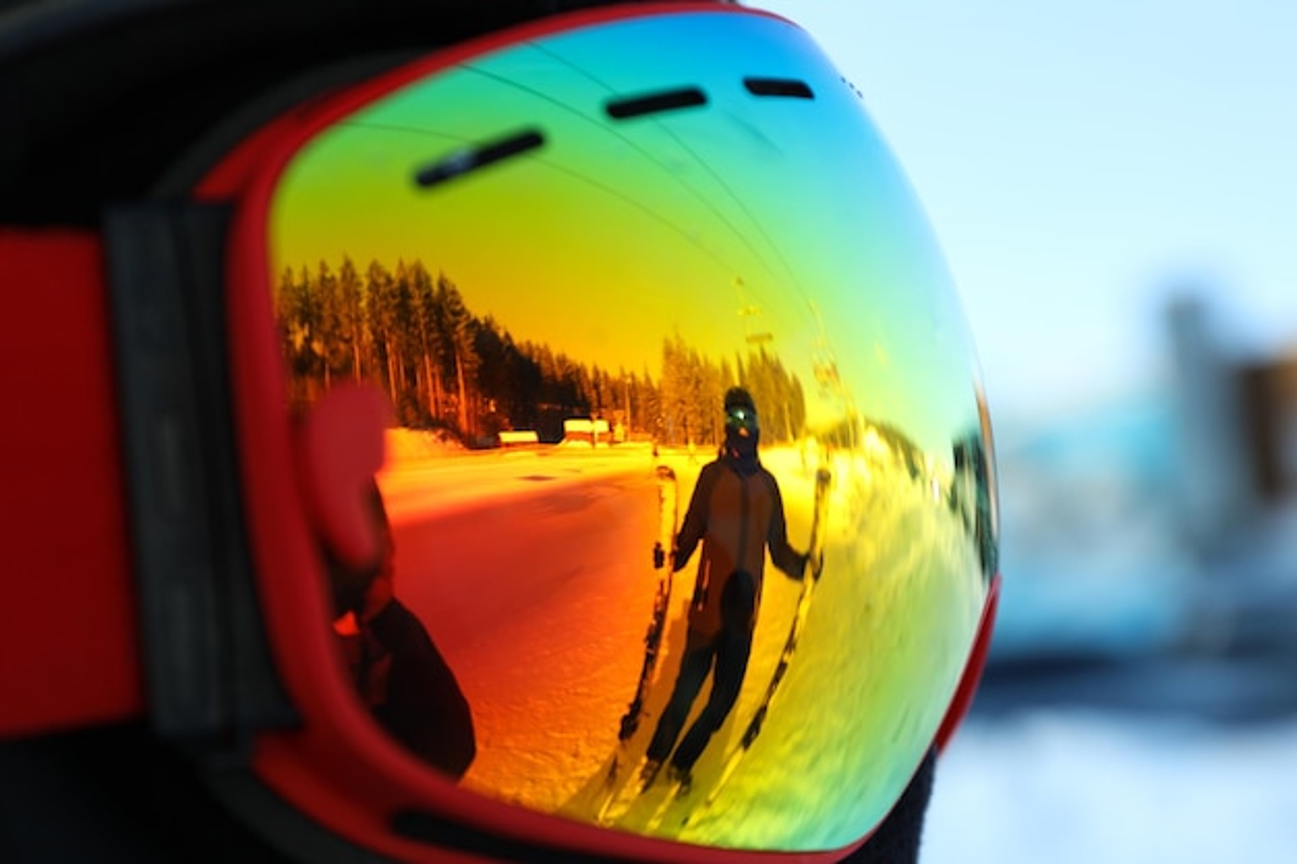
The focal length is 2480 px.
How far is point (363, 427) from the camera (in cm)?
26.8
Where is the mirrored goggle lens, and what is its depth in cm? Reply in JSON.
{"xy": [612, 421], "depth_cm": 29.9}
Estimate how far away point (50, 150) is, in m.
0.281
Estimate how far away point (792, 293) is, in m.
0.316
